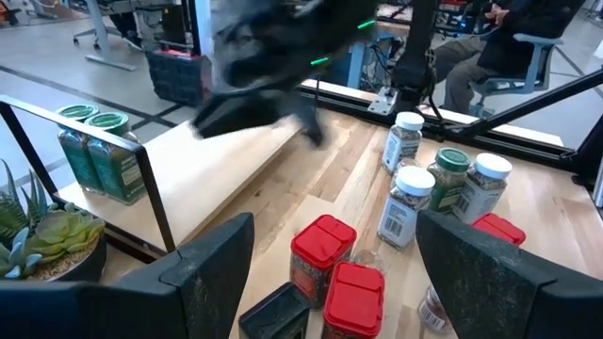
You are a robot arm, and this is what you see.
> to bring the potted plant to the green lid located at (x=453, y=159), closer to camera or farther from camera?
Farther
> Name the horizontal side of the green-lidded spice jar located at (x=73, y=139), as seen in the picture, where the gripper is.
Right
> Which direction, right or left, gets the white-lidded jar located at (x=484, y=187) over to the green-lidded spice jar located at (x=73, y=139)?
Left
